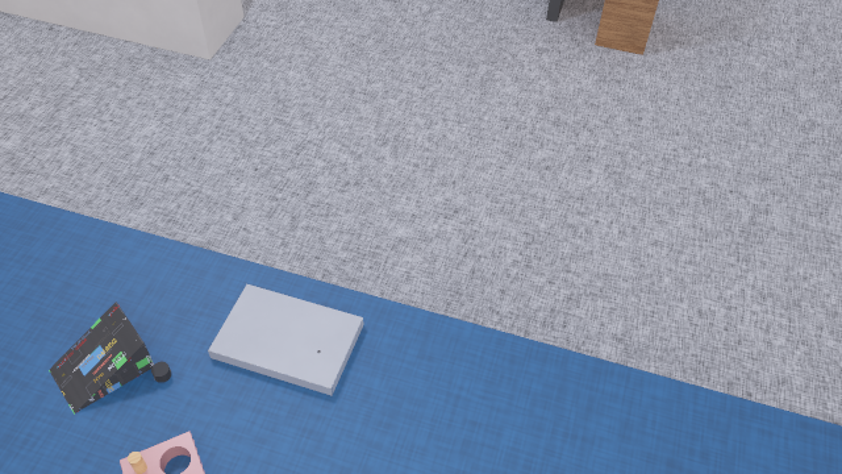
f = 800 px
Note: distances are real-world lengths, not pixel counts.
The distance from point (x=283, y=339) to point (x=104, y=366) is 180 mm.
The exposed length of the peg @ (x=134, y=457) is 23 mm.
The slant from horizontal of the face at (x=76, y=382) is 28 degrees.
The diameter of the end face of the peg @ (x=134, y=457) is 12 mm.
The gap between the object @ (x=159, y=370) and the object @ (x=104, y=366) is 6 mm.
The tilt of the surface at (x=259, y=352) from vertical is 90 degrees.
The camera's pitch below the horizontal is 50 degrees.
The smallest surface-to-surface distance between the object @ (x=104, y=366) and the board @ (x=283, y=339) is 57 mm.
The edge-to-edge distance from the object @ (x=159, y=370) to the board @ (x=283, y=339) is 41 mm.
